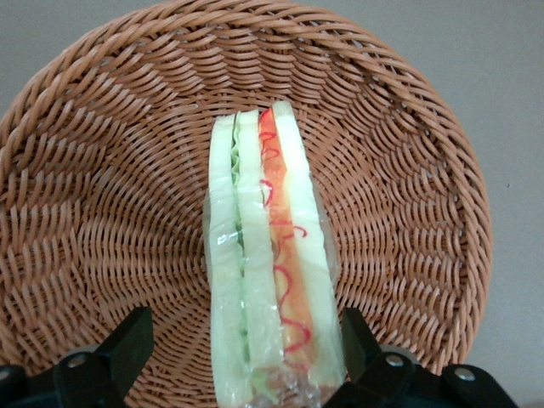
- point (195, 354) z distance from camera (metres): 0.236
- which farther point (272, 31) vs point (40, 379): point (272, 31)
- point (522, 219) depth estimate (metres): 0.248
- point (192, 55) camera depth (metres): 0.182
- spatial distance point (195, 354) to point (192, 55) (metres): 0.198
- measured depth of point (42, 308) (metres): 0.203
